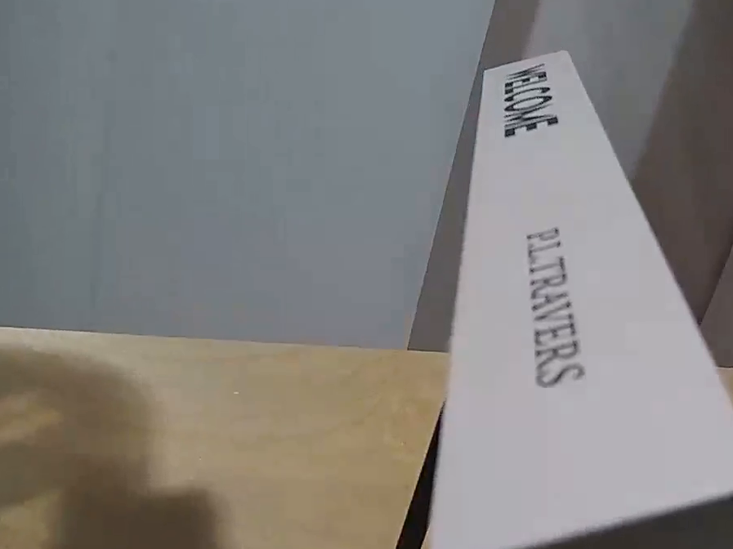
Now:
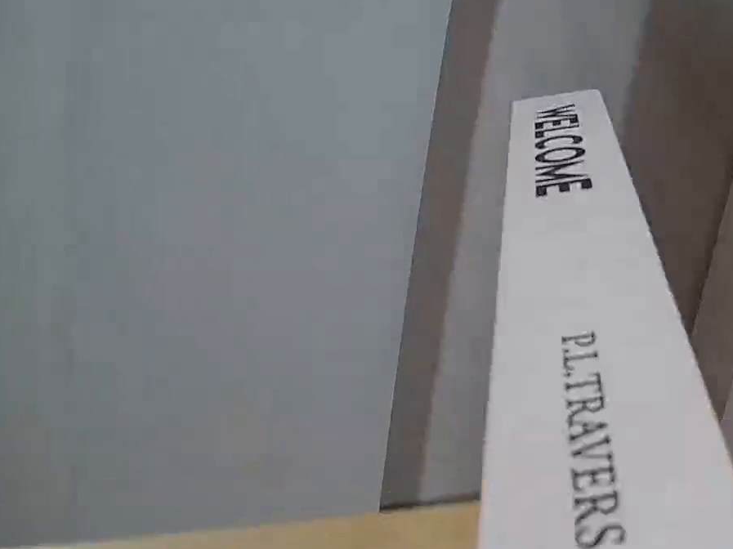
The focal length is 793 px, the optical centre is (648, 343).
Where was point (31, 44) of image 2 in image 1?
out of view
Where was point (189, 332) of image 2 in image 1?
[223, 210]
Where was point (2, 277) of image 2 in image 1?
[44, 135]
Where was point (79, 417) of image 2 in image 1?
[105, 283]
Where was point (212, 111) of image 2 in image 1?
out of view
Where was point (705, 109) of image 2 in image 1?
out of view
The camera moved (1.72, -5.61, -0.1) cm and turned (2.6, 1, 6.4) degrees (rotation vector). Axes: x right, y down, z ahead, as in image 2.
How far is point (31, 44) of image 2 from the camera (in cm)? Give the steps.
In image 1: out of view, so can't triangulate
Depth by eye ≈ 97.8 cm
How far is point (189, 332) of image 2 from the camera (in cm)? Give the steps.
In image 1: (223, 210)
Lens distortion: too large to triangulate
Depth by eye ≈ 113.4 cm
